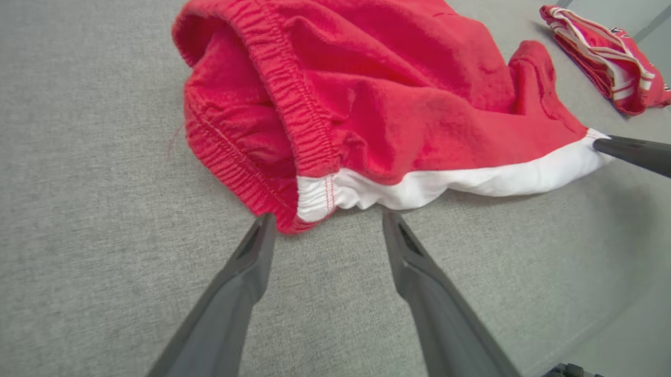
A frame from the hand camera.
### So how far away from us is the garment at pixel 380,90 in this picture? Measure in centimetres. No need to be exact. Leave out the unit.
12

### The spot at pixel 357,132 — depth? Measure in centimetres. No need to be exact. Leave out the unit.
13

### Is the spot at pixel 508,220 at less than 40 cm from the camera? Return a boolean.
true

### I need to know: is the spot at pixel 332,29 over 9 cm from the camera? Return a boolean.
true

